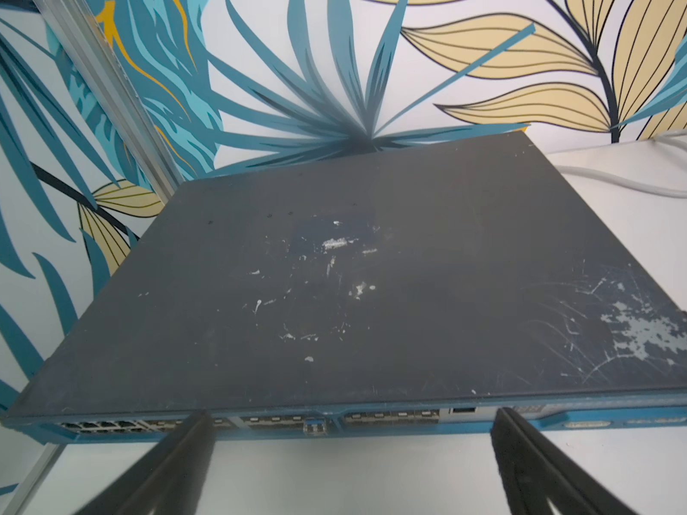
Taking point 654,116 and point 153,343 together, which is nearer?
point 153,343

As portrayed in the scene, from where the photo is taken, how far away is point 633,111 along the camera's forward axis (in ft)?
1.249

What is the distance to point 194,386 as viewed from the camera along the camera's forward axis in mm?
192

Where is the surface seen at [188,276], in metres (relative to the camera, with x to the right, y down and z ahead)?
(-0.141, 0.016, 0.266)

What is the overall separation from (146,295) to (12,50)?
0.267 meters

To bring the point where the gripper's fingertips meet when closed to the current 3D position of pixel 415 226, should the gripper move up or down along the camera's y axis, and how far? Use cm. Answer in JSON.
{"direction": "up", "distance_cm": 7.6}

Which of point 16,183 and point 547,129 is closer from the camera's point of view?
point 16,183

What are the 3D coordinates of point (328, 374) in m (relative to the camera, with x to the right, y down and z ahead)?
(-0.009, 0.068, 0.180)

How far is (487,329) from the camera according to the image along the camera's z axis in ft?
0.590

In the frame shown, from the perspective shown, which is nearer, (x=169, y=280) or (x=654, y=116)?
(x=169, y=280)

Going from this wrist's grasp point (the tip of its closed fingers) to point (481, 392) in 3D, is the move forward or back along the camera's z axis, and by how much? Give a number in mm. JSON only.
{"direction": "forward", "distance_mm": 61}

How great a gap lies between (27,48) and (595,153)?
668mm

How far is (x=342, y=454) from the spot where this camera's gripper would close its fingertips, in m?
0.115

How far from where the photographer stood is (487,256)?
0.219 m

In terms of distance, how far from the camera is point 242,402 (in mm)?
178

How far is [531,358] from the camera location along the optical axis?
0.163 meters

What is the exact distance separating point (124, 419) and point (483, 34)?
487mm

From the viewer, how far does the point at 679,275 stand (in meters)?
0.231

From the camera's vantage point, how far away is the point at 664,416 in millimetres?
157

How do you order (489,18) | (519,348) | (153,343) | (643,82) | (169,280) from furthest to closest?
(643,82), (489,18), (169,280), (153,343), (519,348)

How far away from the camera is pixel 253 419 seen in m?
0.188

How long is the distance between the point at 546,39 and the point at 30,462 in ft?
2.209

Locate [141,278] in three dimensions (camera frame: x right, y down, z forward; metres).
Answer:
(-0.189, 0.018, 0.275)

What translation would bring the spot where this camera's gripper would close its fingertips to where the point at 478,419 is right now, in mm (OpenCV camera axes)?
(79, 41, 77)

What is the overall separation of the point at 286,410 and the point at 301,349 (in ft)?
0.118

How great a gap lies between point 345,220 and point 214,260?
0.128 metres

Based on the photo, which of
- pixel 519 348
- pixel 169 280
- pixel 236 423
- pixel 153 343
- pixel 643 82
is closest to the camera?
pixel 519 348
